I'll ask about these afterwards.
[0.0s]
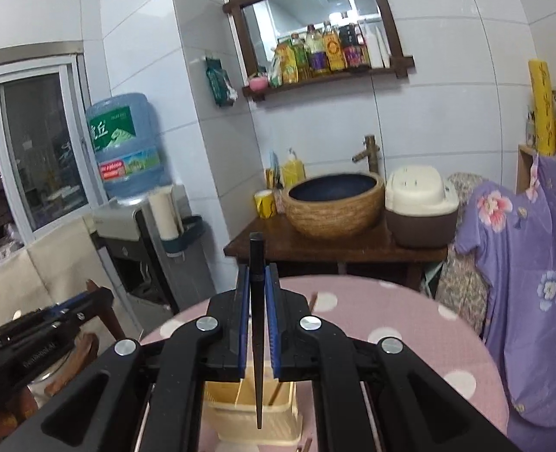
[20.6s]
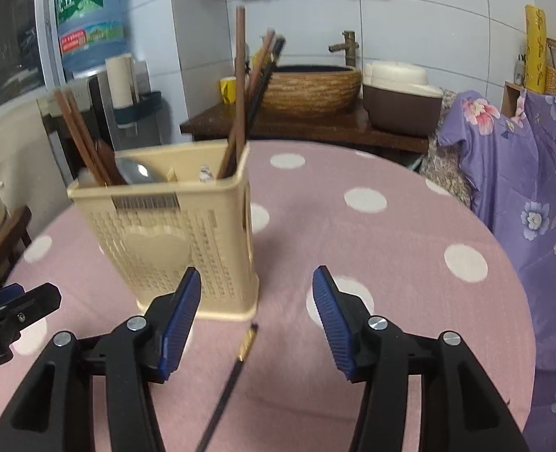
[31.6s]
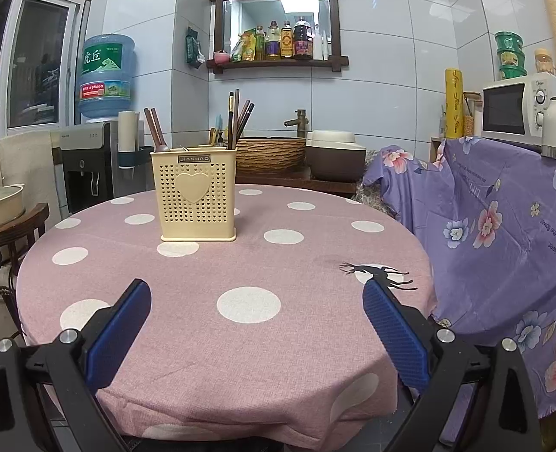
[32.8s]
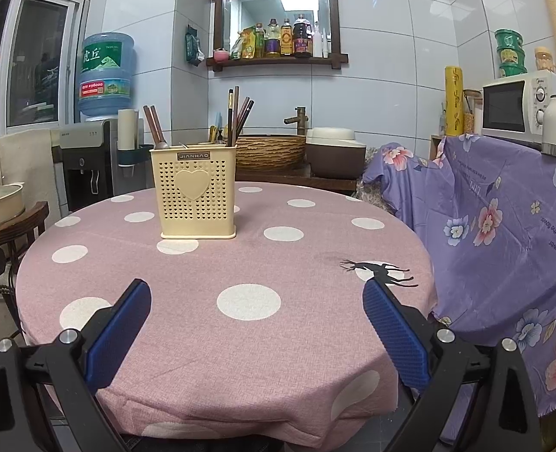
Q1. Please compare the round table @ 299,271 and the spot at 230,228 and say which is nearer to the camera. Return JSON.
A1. {"value": "round table @ 299,271"}

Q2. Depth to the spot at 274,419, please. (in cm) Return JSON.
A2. {"value_cm": 16.9}

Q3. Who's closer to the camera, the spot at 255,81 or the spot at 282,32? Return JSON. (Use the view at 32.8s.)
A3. {"value": "spot at 282,32"}

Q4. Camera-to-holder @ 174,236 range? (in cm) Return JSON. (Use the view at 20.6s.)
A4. {"value_cm": 17.9}

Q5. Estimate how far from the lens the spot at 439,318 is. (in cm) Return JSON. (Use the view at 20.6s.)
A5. {"value_cm": 23.1}

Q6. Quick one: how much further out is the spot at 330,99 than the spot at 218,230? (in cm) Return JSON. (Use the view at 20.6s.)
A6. {"value_cm": 52.5}

